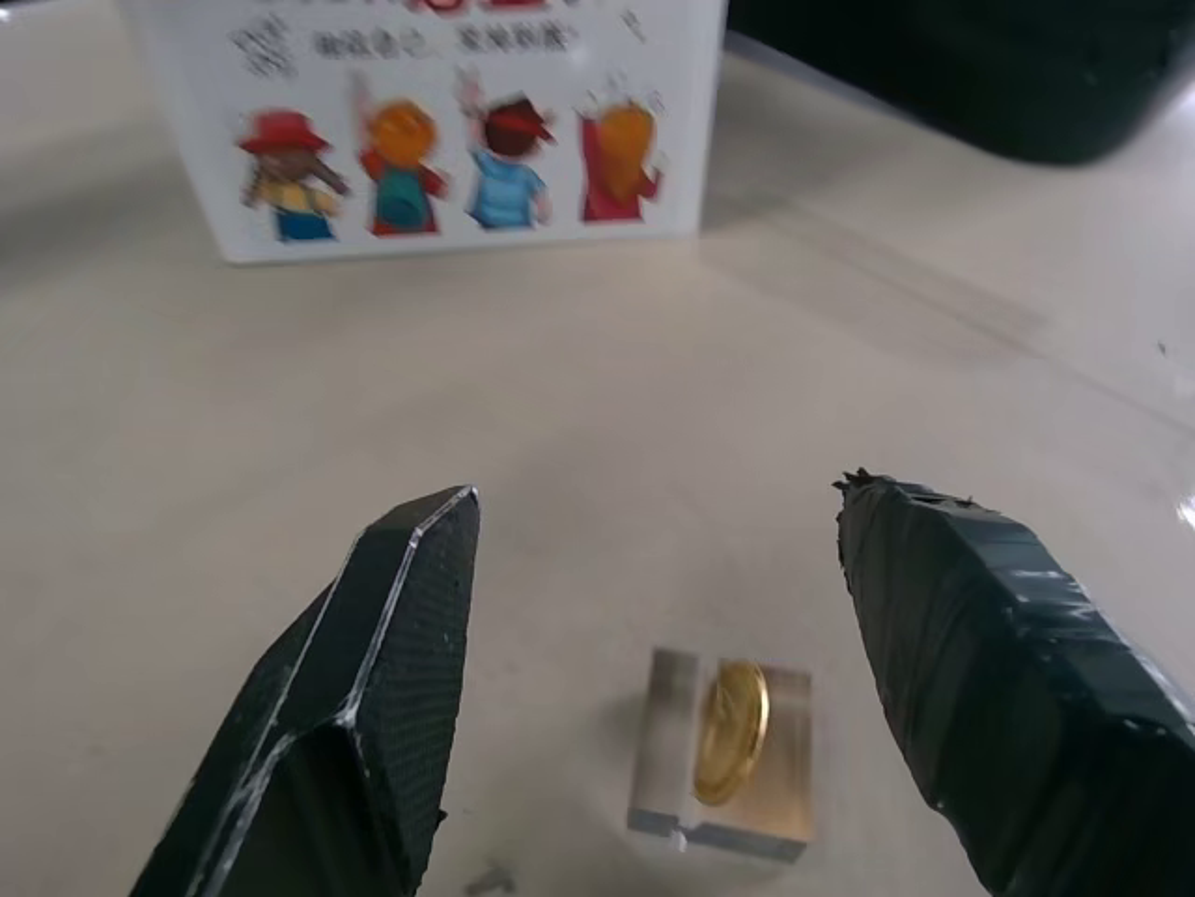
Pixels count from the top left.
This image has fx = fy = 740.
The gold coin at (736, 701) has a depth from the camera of 12cm.
